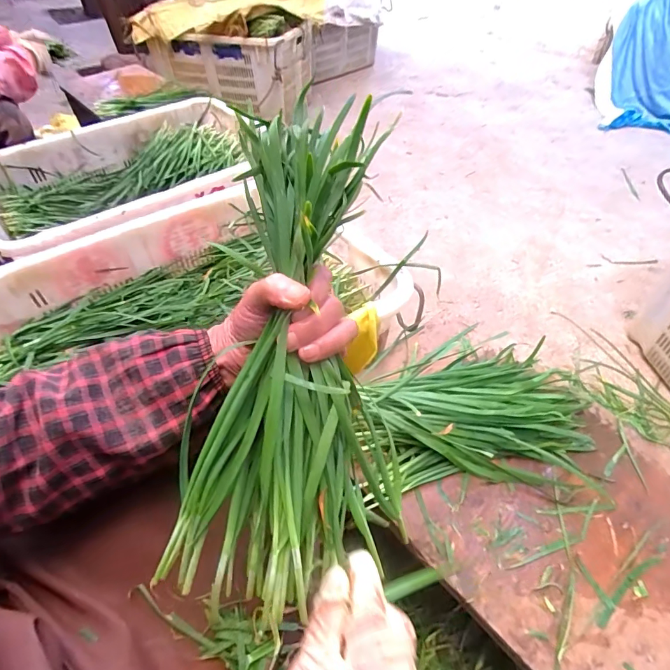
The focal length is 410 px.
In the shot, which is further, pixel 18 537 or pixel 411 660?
pixel 18 537

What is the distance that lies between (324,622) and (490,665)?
0.570 m

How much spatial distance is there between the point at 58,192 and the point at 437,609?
4.093 ft

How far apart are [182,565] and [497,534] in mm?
372

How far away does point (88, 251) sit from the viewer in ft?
2.491

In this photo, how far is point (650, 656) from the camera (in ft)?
1.399

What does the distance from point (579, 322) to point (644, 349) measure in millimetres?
156

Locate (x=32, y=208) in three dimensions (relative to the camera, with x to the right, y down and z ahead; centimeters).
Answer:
(-71.3, -29.8, 97.7)

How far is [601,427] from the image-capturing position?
59.6 centimetres

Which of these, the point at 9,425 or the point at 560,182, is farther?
the point at 560,182

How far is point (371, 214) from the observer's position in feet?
4.765

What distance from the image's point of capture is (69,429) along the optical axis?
1.035 feet

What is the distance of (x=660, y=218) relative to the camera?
1.433 meters

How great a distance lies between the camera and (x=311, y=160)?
0.959 ft

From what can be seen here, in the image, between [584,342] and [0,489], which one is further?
[584,342]

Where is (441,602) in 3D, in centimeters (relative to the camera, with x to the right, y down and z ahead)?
(17.1, 43.1, 66.9)

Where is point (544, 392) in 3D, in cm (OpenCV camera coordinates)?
(30.7, 8.5, 60.9)

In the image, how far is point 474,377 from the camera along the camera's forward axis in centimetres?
62.7

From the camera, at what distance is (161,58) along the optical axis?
1669 millimetres

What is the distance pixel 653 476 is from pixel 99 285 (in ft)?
3.173

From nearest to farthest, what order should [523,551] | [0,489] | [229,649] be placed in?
[0,489] < [229,649] < [523,551]

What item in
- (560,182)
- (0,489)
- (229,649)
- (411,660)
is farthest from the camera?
(560,182)

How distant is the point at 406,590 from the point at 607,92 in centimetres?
265.3
